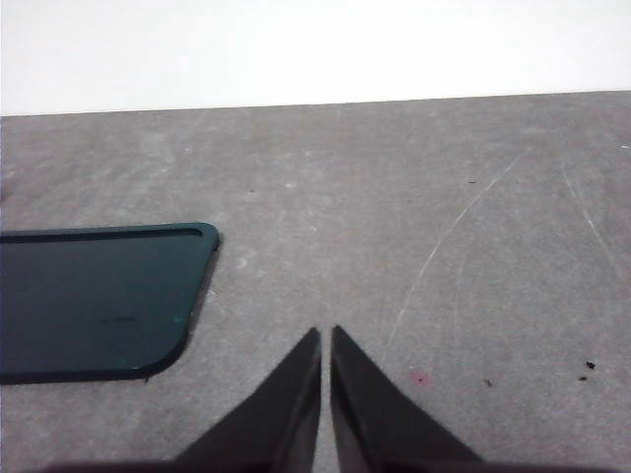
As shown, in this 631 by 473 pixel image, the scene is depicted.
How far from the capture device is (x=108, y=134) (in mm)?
623

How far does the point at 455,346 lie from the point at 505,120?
43.3 centimetres

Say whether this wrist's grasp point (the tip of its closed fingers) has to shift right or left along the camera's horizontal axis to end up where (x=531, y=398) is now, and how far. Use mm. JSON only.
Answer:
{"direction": "right", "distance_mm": 111}

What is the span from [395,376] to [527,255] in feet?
0.54

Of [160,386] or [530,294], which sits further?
[530,294]

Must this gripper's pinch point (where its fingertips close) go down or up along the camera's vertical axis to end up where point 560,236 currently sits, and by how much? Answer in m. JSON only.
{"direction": "up", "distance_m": 0.029}

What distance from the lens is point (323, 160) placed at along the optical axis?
521 mm

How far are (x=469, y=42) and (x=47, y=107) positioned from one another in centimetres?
65.0

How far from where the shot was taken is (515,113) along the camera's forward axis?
2.058 ft

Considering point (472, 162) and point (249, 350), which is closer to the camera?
point (249, 350)

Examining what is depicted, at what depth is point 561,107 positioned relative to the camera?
0.64 metres

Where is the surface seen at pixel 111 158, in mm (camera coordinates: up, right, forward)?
(95, -260, 549)

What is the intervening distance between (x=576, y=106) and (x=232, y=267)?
1.848 feet

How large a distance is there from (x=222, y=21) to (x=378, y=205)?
39.5 cm

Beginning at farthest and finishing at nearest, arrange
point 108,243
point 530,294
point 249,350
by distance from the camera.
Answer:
point 108,243
point 530,294
point 249,350

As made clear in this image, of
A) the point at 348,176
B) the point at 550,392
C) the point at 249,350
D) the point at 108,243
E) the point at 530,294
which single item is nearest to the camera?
the point at 550,392

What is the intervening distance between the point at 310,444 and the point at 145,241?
0.32 meters

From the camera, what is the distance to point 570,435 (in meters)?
0.22

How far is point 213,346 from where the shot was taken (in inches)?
11.13

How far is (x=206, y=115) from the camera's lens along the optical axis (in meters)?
0.67

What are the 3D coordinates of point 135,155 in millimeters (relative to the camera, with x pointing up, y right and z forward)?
(100, -234, 555)

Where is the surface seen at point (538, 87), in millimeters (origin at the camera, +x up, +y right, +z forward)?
(223, 324, 673)

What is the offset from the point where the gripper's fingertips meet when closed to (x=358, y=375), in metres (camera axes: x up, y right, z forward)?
(0.000, 0.006, -0.031)

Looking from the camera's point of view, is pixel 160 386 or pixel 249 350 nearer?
pixel 160 386

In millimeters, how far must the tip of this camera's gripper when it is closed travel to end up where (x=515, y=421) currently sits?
159

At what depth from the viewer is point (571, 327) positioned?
283mm

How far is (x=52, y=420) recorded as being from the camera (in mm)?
242
